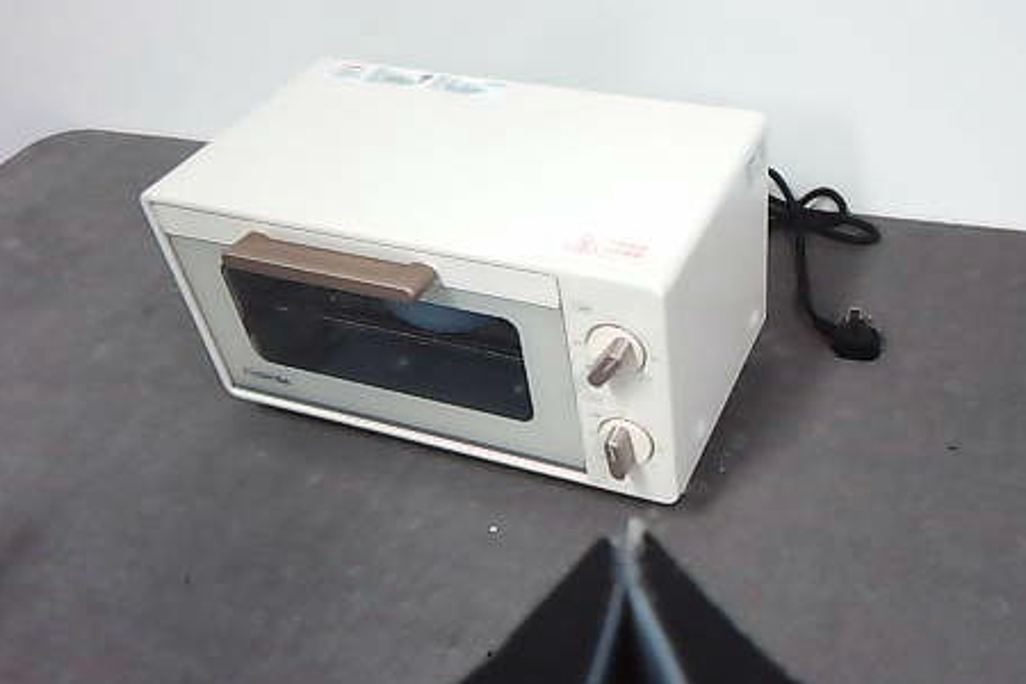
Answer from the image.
To fit around the oven, the fingers should spread 262 mm.
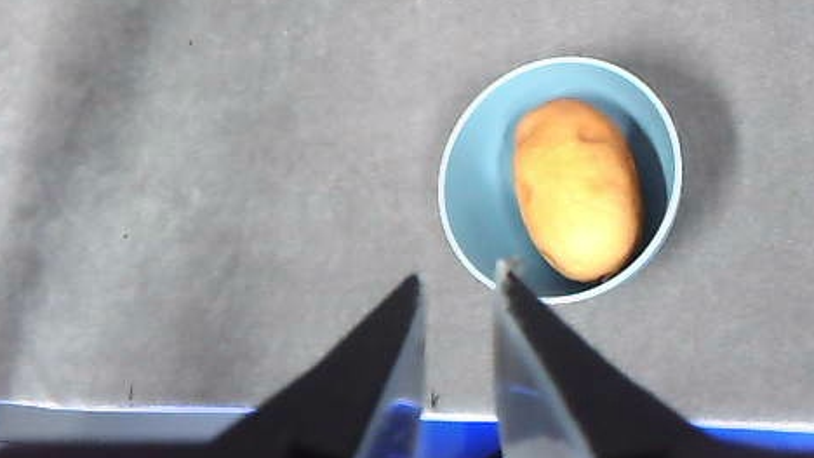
To fit around the potato, the fingers should spread 57 mm.
